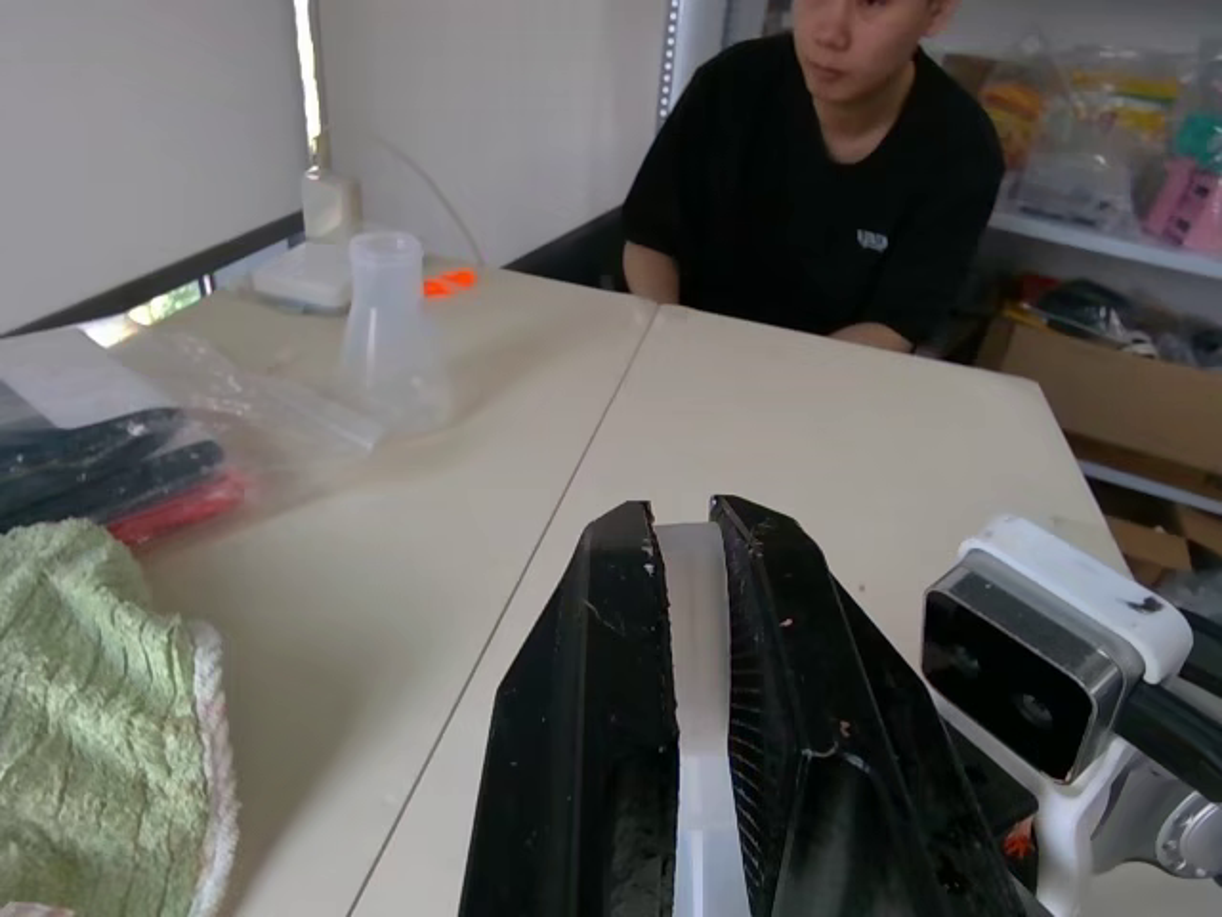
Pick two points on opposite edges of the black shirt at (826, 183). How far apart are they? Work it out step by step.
Actual size: about 44.1 cm
Endpoints: (654, 148), (987, 217)
Size in the image = sqrt((987 - 654)^2 + (217 - 148)^2) = 340 px
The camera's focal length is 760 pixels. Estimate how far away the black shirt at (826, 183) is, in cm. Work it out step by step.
Depth = focal length * actual size / size in the image = 760 * 44.1 / 340 = 98.6 cm
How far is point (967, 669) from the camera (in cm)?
17.4
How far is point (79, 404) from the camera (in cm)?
39.8
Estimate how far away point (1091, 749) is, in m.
0.156
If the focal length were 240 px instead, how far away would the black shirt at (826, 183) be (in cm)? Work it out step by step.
Depth = focal length * actual size / size in the image = 240 * 44.1 / 340 = 31.1 cm
